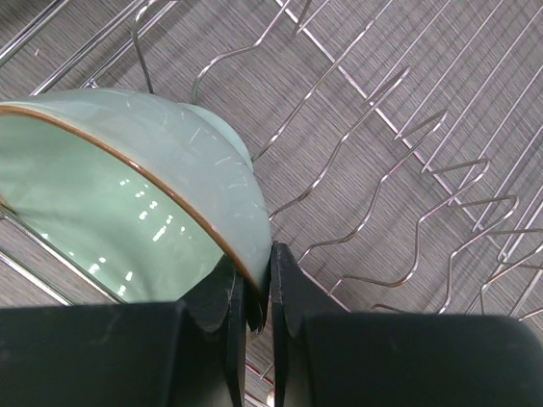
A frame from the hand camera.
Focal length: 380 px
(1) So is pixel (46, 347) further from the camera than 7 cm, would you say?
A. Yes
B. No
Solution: B. No
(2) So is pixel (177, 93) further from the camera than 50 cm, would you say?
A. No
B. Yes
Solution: A. No
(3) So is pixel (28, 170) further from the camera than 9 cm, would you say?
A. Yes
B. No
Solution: A. Yes
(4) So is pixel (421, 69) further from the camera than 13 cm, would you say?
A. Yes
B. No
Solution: A. Yes
